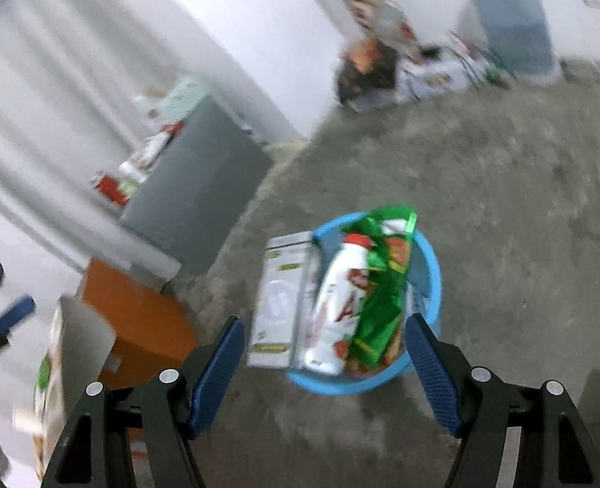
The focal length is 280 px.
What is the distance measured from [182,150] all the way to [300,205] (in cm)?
47.3

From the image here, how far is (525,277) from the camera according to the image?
370mm

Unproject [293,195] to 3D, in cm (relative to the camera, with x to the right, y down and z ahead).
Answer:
(-2.4, -16.1, 91.7)

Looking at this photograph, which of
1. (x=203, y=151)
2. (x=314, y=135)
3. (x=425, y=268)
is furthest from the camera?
(x=314, y=135)

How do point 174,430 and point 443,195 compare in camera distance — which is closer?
point 174,430

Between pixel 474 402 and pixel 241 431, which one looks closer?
pixel 474 402

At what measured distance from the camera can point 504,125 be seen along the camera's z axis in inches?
21.28

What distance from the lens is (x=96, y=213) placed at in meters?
0.892

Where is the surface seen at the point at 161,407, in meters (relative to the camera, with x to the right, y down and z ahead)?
(-0.040, 0.045, 0.060)

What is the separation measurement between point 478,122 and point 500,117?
0.072m

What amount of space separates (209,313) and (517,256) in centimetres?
88.7

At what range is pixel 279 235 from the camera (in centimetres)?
85.1

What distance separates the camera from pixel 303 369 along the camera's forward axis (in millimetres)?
328

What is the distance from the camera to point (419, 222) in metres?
0.575

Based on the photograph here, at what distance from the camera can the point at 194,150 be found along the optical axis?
90.6 cm

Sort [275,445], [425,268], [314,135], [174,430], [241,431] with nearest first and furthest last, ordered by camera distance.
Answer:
1. [174,430]
2. [425,268]
3. [275,445]
4. [241,431]
5. [314,135]

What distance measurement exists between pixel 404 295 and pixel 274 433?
44.4 centimetres

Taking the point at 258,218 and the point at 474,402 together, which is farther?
the point at 258,218

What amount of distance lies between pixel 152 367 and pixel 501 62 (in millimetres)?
1419

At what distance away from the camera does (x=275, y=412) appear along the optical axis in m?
0.542

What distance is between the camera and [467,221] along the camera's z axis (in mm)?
498

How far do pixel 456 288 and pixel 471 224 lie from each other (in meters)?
0.146

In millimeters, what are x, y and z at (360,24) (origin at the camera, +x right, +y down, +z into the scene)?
(207, -858, 798)
